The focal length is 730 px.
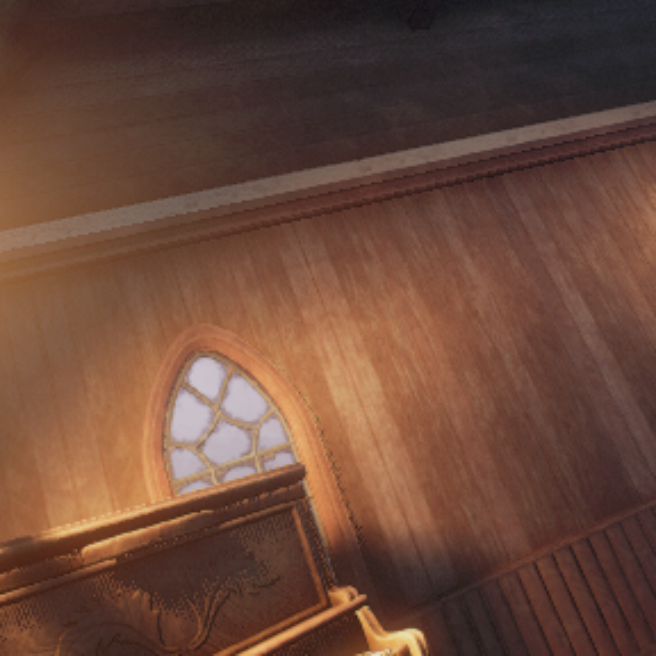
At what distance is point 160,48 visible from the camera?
6.10 metres

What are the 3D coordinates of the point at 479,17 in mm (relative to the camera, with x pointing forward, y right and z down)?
(7142, 1557, -3207)

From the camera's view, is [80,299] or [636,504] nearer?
[80,299]

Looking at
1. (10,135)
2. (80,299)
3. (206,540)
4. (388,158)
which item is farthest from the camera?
(388,158)

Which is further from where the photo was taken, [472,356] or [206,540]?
[472,356]

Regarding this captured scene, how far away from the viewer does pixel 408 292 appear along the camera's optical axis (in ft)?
19.0

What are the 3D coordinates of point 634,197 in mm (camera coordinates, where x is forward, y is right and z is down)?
(6709, 2866, -1252)

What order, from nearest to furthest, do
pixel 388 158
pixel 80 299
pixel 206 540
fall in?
pixel 206 540 < pixel 80 299 < pixel 388 158

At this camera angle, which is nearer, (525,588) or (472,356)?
(525,588)

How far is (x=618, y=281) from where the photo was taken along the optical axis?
6.32 metres

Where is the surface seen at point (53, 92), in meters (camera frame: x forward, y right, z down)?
(5.72, -2.22, -1.93)

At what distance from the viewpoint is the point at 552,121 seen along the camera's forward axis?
21.9 ft

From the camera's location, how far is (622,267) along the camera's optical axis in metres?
6.39

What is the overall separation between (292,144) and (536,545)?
11.9 feet

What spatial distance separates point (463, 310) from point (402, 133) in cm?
174

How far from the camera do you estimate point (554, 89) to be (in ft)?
23.0

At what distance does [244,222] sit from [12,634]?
11.1 ft

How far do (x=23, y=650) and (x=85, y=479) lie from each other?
2.00 m

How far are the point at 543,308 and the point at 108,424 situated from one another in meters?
3.51

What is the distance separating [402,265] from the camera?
5873 mm

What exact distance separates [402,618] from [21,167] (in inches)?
165

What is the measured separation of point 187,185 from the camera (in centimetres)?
571

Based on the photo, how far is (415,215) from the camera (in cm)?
607
